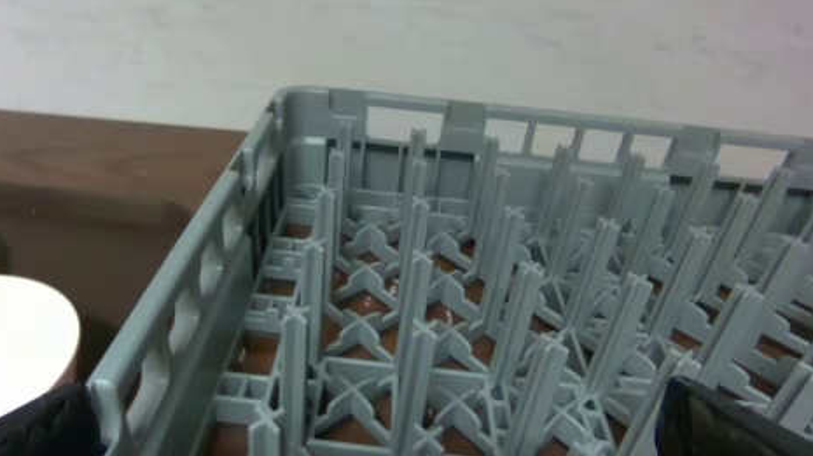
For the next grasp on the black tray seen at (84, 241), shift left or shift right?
left
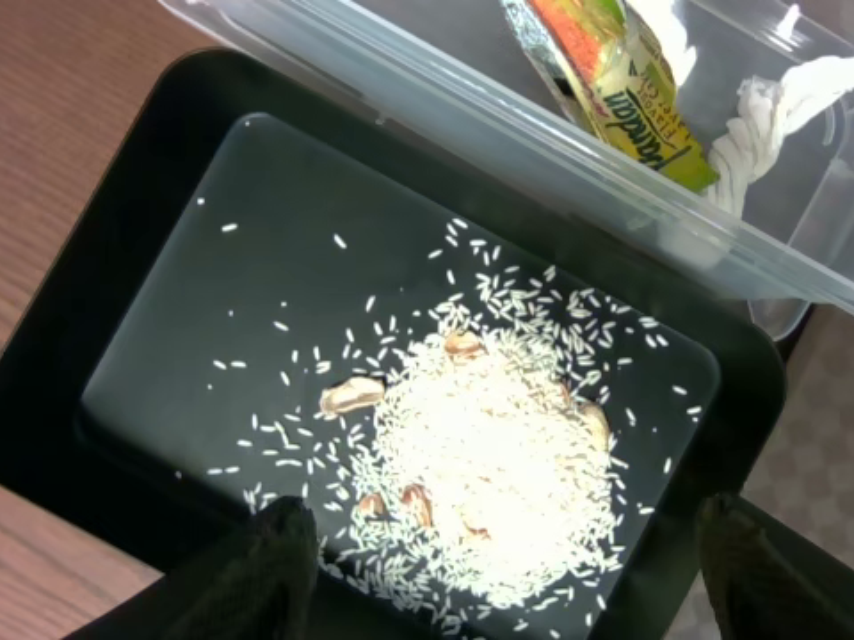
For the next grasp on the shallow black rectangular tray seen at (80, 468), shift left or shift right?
left
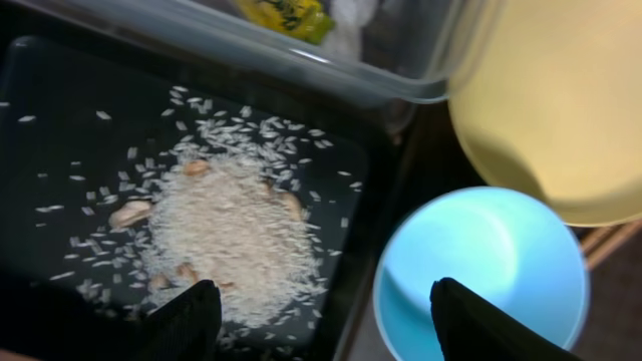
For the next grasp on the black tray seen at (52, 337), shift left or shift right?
left
